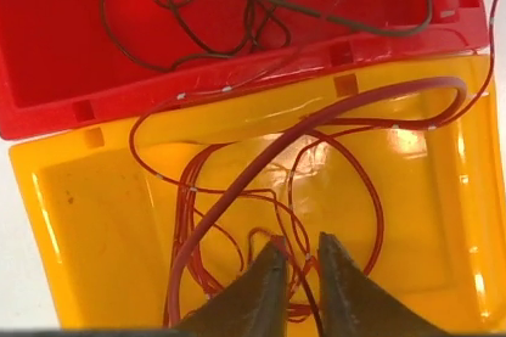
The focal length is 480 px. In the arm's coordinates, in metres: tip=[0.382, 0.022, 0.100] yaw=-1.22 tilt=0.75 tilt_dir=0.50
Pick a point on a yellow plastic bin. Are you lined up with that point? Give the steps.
Yellow plastic bin: pixel (101, 215)
Spot straight below the gripper: (328, 200)
Error right in the picture ~ -0.092 m
Error up in the picture ~ -0.001 m
Picture right, in the arm's axes = (cos(yaw), sin(yaw)) = (cos(-1.22), sin(-1.22)) = (0.344, -0.939)
Picture up, in the arm's axes = (-sin(yaw), cos(yaw)) = (0.939, 0.344)
Move = error right * picture right + error up * picture up = -0.092 * (0.344, -0.939) + (-0.001) * (0.939, 0.344) = (-0.033, 0.086) m
Goal = tip + move = (0.382, 0.022) + (-0.033, 0.086) = (0.349, 0.108) m
Distance to move = sqrt((-0.033)**2 + 0.086**2) = 0.092 m
Lined up (within 0.02 m)? 0.092 >= 0.02, so no
